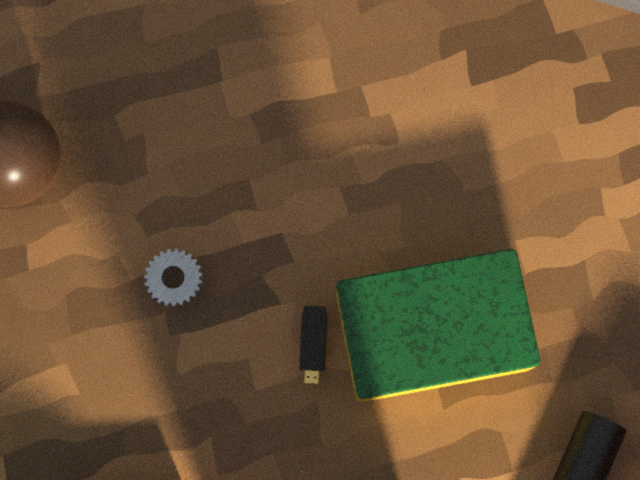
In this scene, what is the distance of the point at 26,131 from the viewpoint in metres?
0.632

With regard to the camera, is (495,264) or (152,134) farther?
(152,134)

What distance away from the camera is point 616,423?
63.0cm

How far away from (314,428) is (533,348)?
123 millimetres

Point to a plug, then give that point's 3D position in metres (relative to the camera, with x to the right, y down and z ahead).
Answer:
(313,343), at (-0.003, 0.055, 0.654)

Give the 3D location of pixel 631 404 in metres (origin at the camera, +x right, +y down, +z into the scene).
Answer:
(0.165, 0.087, 0.656)

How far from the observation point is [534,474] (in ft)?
2.132

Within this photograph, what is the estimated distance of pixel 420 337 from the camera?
0.629 meters

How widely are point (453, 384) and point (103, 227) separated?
8.15 inches

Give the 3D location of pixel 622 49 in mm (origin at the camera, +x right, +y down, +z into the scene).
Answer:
(169, -106, 692)

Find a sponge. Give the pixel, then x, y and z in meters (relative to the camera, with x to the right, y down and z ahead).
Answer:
(437, 325), at (0.060, 0.044, 0.630)

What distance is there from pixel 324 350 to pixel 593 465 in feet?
0.490

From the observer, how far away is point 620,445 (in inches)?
24.95

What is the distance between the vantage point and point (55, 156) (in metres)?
0.647

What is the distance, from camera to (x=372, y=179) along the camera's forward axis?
2.228 feet

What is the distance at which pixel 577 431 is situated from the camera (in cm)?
63.6

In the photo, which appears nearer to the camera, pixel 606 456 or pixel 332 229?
pixel 606 456

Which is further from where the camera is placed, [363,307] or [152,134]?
[152,134]

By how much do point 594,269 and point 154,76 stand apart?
0.264 metres
